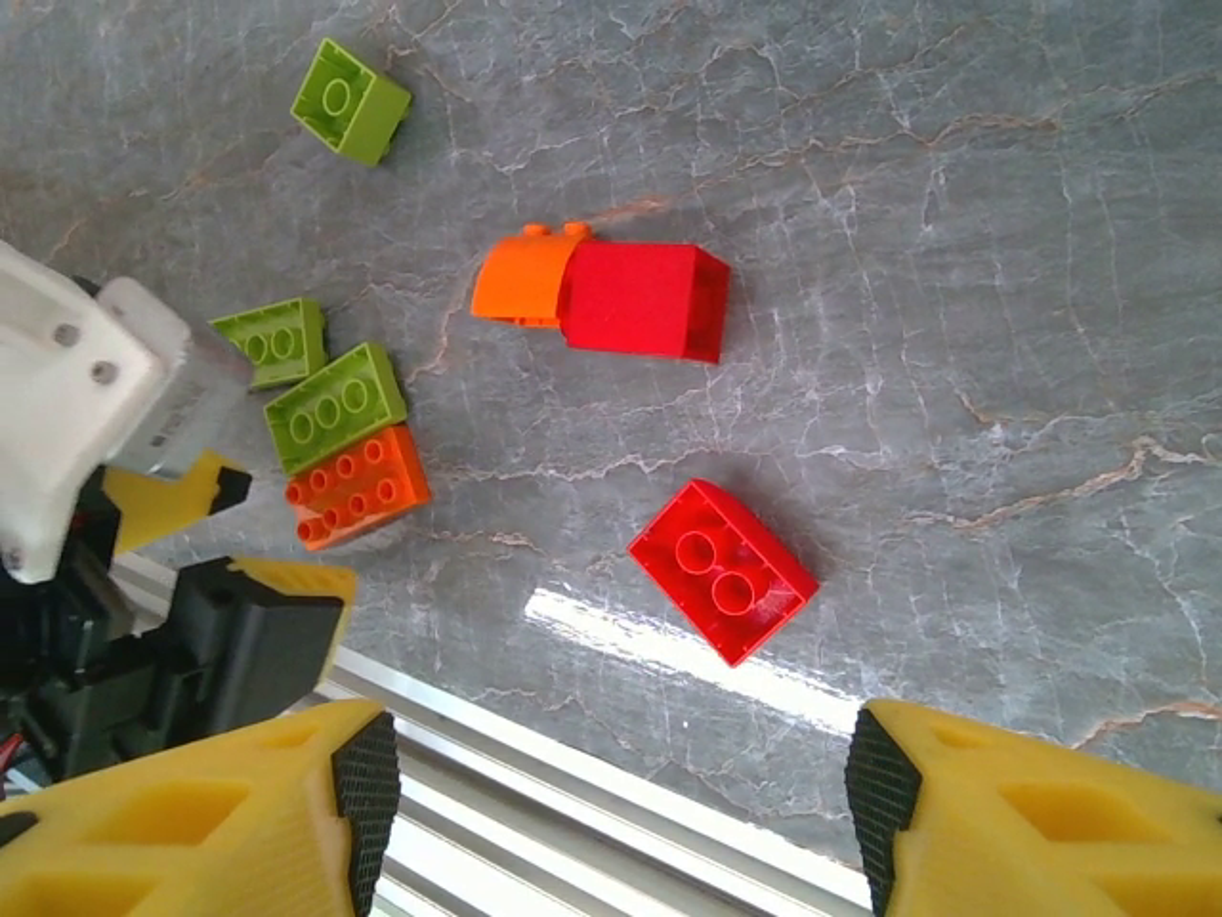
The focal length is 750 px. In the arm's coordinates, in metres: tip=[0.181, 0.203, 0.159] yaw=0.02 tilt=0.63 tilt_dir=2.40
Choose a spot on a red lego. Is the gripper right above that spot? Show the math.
Red lego: at (722, 568)
Going straight down, the gripper lands at: (847, 556)
Error right in the image ≈ -0.032 m
Error up in the image ≈ -0.003 m
Image right, in the arm's axes = (cos(yaw), sin(yaw)) = (cos(0.02), sin(0.02)) = (1.000, 0.020)
Image up, in the arm's axes = (-sin(yaw), cos(yaw)) = (-0.020, 1.000)
Move = error right * image right + error up * image up = -0.032 * (1.000, 0.020) + (-0.003) * (-0.020, 1.000) = (-0.032, -0.004) m
Goal = tip + move = (0.181, 0.203) + (-0.032, -0.004) = (0.149, 0.199) m
Distance to move = sqrt((-0.032)^2 + (-0.004)^2) = 0.032 m
Lined up (within 0.02 m)? 0.032 >= 0.02, so no
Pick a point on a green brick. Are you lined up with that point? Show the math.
Green brick: at (350, 400)
Going straight down, the gripper lands at: (847, 556)
Error right in the image ≈ -0.187 m
Error up in the image ≈ 0.049 m
Image right, in the arm's axes = (cos(yaw), sin(yaw)) = (cos(0.02), sin(0.02)) = (1.000, 0.020)
Image up, in the arm's axes = (-sin(yaw), cos(yaw)) = (-0.020, 1.000)
Move = error right * image right + error up * image up = -0.187 * (1.000, 0.020) + 0.049 * (-0.020, 1.000) = (-0.188, 0.045) m
Goal = tip + move = (0.181, 0.203) + (-0.188, 0.045) = (-0.007, 0.248) m
Distance to move = sqrt((-0.188)^2 + 0.045^2) = 0.193 m
Lined up (within 0.02 m)? 0.193 >= 0.02, so no
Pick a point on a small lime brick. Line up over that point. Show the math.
Small lime brick: at (277, 335)
Going straight down, the gripper lands at: (847, 556)
Error right in the image ≈ -0.227 m
Error up in the image ≈ 0.076 m
Image right, in the arm's axes = (cos(yaw), sin(yaw)) = (cos(0.02), sin(0.02)) = (1.000, 0.020)
Image up, in the arm's axes = (-sin(yaw), cos(yaw)) = (-0.020, 1.000)
Move = error right * image right + error up * image up = -0.227 * (1.000, 0.020) + 0.076 * (-0.020, 1.000) = (-0.229, 0.071) m
Goal = tip + move = (0.181, 0.203) + (-0.229, 0.071) = (-0.048, 0.274) m
Distance to move = sqrt((-0.229)^2 + 0.071^2) = 0.240 m
Already lined up (within 0.02 m)? 0.240 >= 0.02, so no
